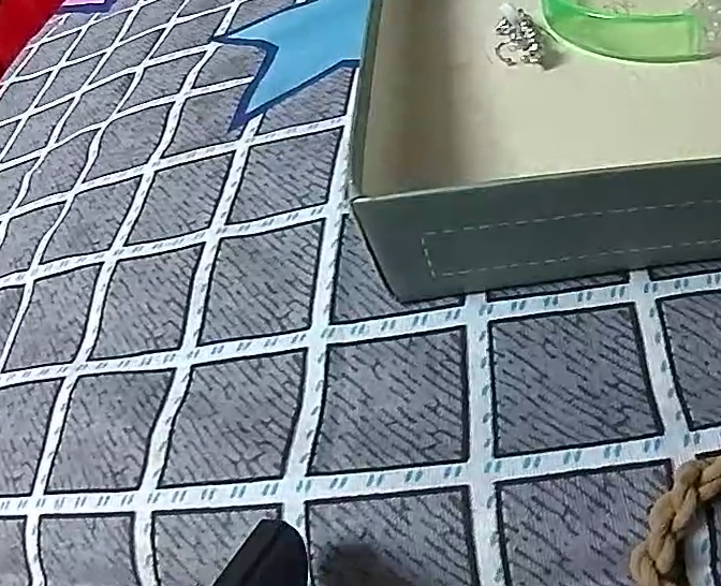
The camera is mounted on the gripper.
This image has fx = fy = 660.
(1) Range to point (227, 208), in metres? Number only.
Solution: 0.207
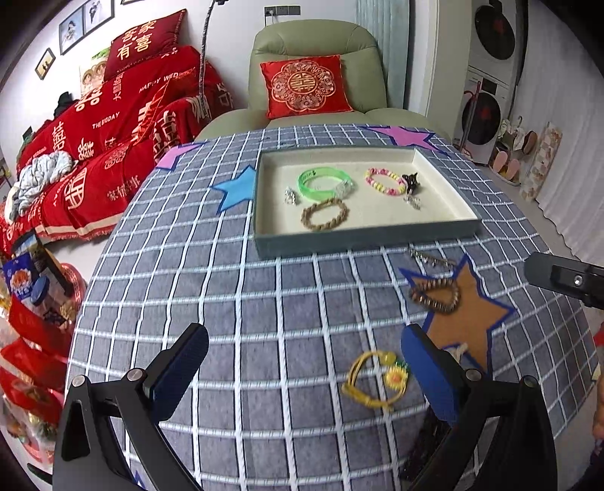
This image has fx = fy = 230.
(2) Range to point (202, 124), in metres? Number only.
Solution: 0.870
